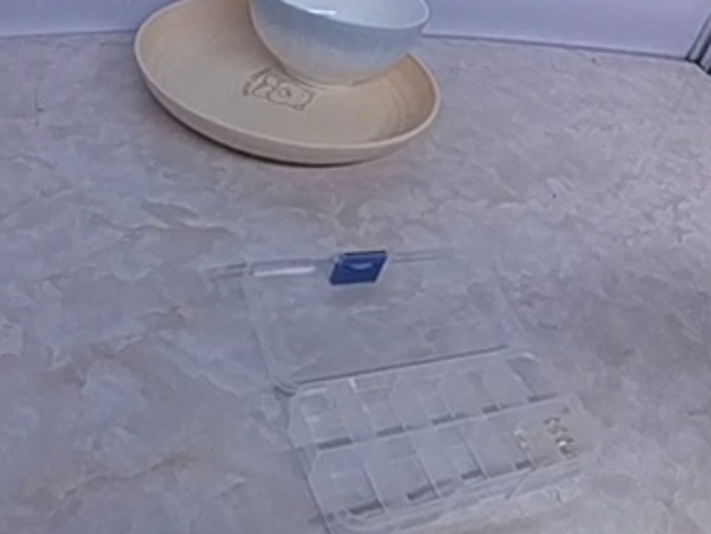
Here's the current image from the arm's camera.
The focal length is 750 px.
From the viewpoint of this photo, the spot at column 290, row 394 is 312mm away.
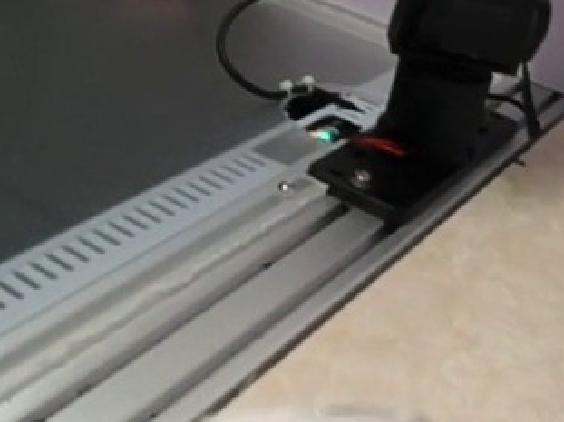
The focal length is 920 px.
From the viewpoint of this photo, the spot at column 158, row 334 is 415mm away.
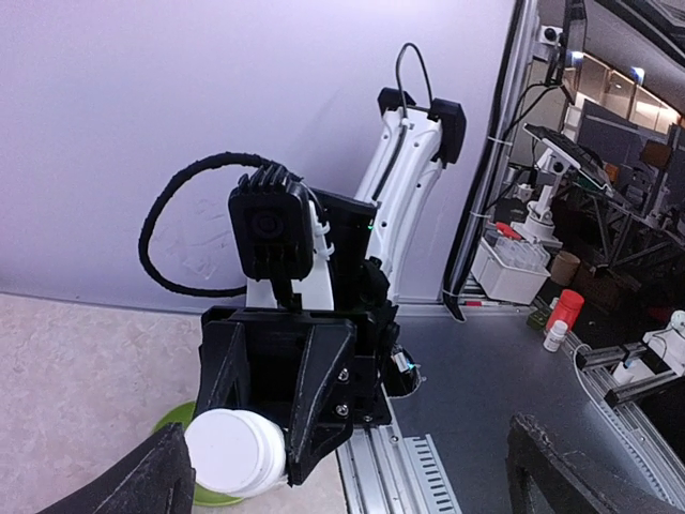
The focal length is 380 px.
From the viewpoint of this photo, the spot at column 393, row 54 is 542mm away.
